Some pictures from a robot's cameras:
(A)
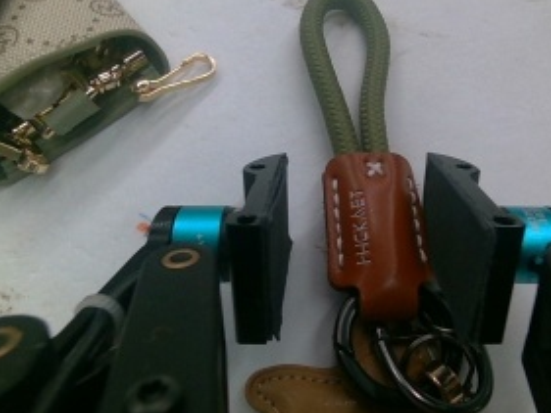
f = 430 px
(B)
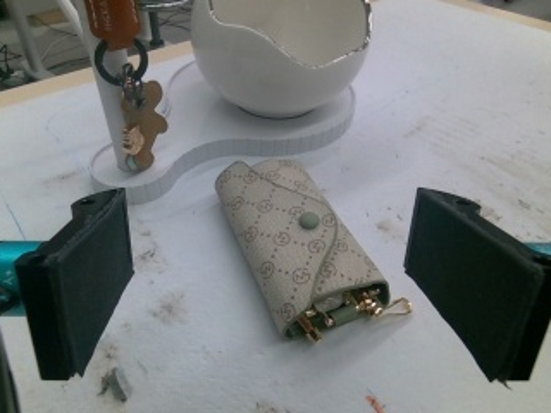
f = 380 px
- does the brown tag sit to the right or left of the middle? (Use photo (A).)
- Right
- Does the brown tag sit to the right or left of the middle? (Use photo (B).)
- Left
